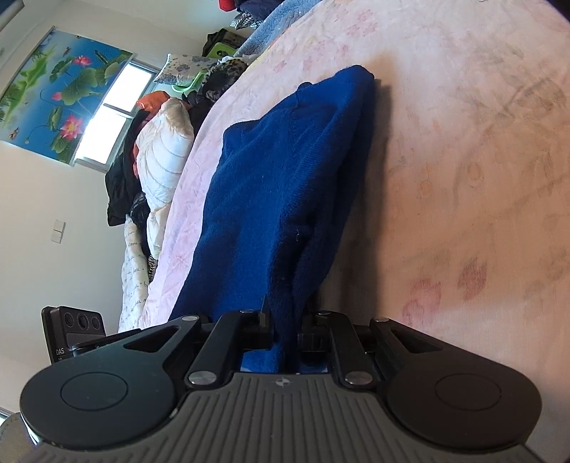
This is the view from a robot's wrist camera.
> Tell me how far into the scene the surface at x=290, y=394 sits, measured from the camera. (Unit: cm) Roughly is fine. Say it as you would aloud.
Five centimetres
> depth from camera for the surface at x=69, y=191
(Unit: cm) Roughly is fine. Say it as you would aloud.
One hundred fifty-nine centimetres
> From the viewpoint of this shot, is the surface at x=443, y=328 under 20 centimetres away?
Yes
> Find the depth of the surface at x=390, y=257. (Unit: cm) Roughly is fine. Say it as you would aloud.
Fourteen centimetres
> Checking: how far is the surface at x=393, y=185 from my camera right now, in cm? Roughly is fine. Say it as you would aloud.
Fifteen centimetres
